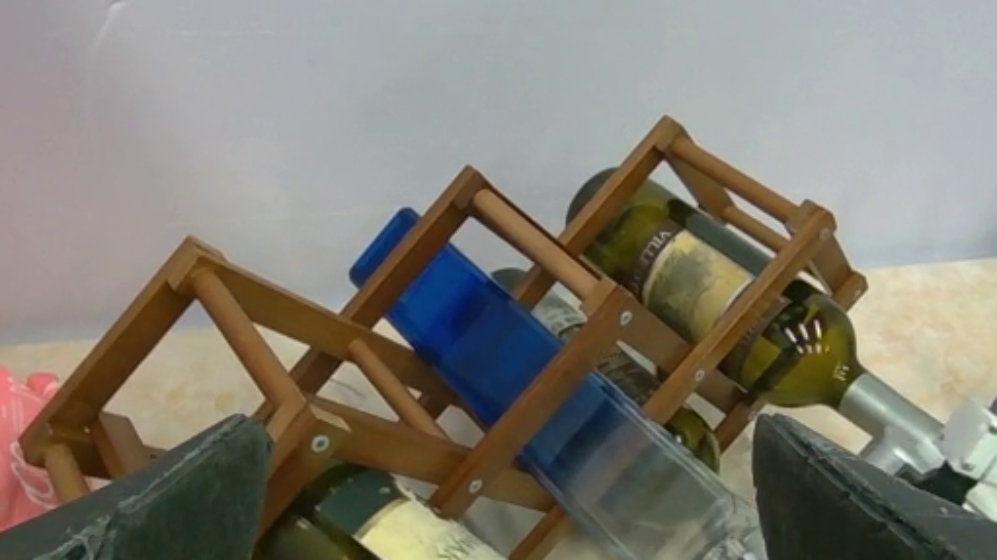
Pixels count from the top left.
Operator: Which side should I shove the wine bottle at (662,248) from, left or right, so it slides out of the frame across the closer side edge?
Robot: left
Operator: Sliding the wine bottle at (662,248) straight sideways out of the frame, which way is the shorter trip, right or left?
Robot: right
